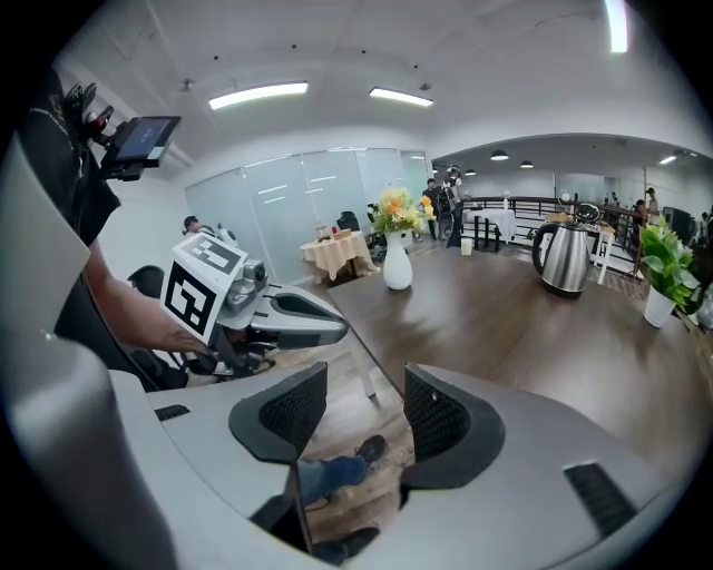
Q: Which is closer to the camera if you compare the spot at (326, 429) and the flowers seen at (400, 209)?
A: The flowers seen at (400, 209)
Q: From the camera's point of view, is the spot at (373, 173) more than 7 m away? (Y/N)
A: N
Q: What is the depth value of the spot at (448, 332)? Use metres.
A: 0.35 m
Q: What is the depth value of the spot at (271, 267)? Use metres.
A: 2.80 m
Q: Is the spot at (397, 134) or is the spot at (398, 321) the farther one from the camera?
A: The spot at (397, 134)
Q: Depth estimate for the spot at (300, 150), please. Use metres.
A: 2.44 m
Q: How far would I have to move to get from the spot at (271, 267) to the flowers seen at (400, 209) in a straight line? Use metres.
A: 2.95 m
